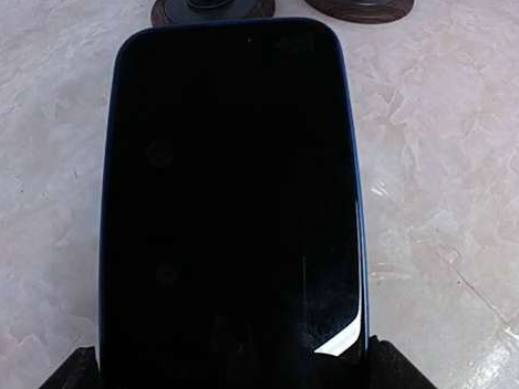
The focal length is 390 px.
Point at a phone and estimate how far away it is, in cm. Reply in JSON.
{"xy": [232, 318], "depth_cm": 9.6}
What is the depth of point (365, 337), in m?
0.092
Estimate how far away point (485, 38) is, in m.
0.239
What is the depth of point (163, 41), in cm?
11.7
